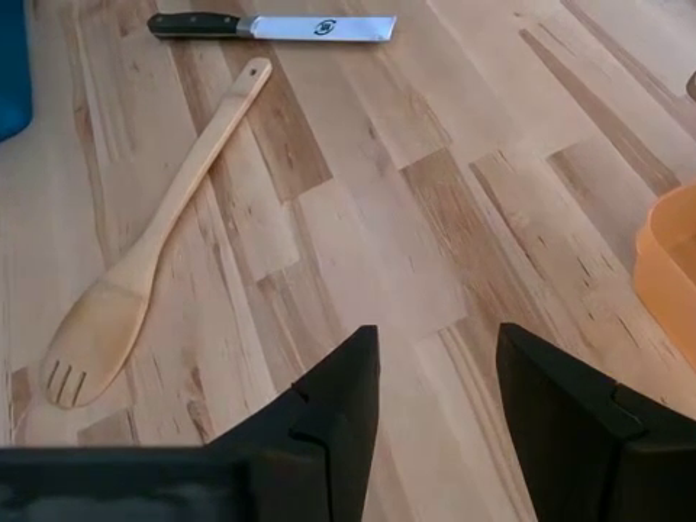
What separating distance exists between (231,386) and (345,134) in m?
0.198

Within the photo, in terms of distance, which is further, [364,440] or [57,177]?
[57,177]

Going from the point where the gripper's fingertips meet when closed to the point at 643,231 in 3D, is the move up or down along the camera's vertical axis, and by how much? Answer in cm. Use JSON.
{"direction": "up", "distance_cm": 3.2}

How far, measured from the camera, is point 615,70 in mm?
316

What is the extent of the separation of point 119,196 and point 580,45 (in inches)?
14.94

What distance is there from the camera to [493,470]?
242 millimetres

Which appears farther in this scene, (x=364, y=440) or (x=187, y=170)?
(x=187, y=170)

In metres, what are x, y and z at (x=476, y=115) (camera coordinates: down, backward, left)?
(-0.107, -0.335, -0.094)

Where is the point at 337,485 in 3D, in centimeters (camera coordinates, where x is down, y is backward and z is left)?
(3.1, -6.5, 0.1)

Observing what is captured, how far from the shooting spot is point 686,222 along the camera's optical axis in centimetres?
24.2

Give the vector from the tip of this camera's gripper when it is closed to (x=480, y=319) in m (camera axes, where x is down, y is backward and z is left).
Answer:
(0.017, -0.168, -0.057)

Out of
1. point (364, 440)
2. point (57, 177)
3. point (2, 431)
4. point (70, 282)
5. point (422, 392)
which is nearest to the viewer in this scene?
point (364, 440)

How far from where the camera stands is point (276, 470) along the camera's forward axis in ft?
0.138

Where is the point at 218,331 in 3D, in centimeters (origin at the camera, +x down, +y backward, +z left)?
(4.7, -32.4, 8.5)

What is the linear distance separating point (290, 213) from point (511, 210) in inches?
6.10

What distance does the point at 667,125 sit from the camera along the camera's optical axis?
0.945 feet

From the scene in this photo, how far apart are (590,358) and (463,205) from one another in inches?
4.91

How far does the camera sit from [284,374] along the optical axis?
298mm

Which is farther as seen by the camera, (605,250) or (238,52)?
(238,52)

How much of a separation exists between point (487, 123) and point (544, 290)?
0.131 metres

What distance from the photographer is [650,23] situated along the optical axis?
0.323 metres

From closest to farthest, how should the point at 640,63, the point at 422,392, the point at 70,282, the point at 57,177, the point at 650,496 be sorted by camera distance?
1. the point at 650,496
2. the point at 422,392
3. the point at 640,63
4. the point at 70,282
5. the point at 57,177

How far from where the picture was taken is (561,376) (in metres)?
0.074

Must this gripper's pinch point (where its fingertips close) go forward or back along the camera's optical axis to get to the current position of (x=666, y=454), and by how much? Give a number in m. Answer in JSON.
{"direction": "back", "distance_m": 0.061}

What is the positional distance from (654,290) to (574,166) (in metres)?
0.103

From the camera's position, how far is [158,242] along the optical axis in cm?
36.5

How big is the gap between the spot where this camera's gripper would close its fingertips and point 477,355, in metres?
0.173
